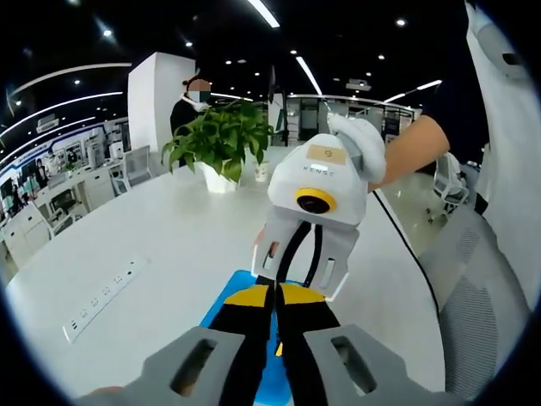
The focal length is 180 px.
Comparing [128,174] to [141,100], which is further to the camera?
[141,100]

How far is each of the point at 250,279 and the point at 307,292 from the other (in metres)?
0.172

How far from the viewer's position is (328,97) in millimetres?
4854

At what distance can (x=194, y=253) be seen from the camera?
36.0 cm

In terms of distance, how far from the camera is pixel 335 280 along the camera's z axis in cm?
13.5

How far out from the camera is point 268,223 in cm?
16.6

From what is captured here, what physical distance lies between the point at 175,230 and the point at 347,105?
6025 mm

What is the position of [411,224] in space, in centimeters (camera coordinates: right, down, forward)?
(186.7, 27.8, 187.0)

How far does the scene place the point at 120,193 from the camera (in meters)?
1.861

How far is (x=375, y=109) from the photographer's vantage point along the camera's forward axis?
14.916 ft

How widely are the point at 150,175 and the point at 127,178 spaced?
394 mm

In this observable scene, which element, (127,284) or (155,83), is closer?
(127,284)

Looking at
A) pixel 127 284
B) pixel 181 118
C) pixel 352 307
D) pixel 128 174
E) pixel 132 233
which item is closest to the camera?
pixel 352 307

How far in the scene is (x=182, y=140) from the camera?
52.6 cm

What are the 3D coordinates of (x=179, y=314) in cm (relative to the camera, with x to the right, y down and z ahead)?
(-14.3, 17.4, 22.0)

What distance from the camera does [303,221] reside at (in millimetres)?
163

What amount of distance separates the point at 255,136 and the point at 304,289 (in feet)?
1.763

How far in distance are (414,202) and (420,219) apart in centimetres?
62.5

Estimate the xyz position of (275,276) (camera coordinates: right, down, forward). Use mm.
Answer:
(4, 63, 148)

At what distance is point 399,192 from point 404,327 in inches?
136.79

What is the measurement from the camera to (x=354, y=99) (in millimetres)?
4630

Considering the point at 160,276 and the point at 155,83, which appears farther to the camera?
the point at 155,83

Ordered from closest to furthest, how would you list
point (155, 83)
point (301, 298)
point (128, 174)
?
1. point (301, 298)
2. point (128, 174)
3. point (155, 83)
